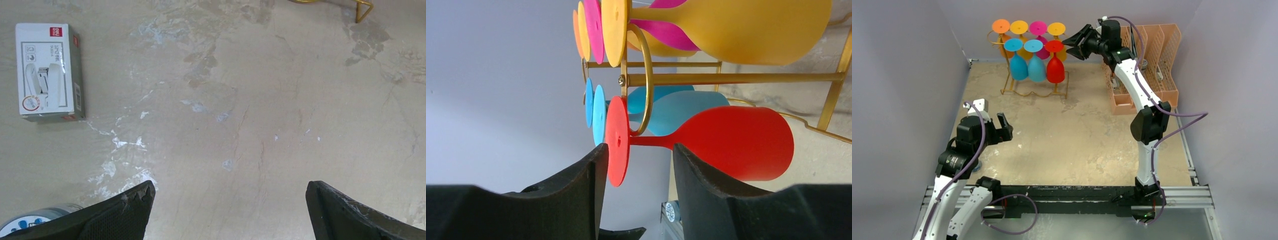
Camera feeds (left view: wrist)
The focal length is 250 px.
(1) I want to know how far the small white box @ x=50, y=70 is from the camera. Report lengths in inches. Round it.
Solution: 11 inches.
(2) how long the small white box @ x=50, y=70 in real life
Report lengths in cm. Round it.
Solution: 11 centimetres.
